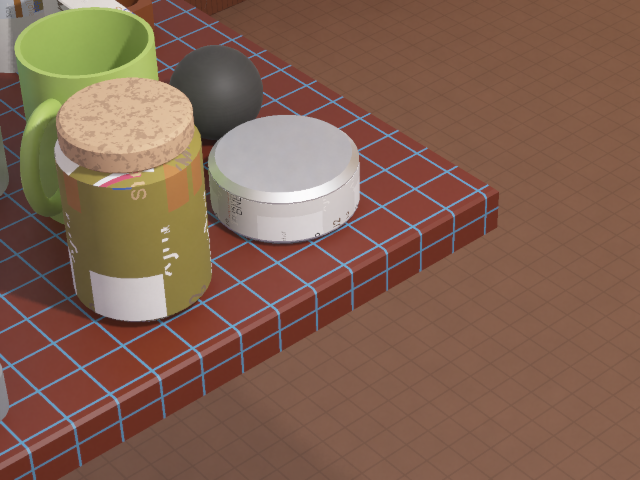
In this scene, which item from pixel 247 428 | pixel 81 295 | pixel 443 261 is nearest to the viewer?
pixel 81 295

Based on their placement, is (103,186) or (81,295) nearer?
(103,186)

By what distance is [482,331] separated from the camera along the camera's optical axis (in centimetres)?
185.2

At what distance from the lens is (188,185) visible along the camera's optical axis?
2.638 ft

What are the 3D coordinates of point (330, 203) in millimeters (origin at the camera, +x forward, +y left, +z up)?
(883, -6, 20)

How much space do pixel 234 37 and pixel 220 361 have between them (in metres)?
0.31

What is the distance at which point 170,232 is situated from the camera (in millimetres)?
809

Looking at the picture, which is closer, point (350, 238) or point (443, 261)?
point (350, 238)

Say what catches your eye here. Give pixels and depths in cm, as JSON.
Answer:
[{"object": "ball", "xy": [219, 88], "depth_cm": 93.9}, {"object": "jar", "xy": [133, 199], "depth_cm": 78.9}]

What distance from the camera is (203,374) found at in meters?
0.83

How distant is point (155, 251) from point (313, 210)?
0.11 meters

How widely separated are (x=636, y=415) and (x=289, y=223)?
94.9cm

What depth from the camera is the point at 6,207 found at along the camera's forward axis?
92.8cm

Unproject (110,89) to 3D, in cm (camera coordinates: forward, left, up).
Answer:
(81.8, 10.6, 7.6)

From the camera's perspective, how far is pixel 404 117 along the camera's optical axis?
2210 millimetres

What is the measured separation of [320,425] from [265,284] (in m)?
0.89

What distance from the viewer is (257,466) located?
1.69 metres

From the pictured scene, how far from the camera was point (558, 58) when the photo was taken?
2323 mm
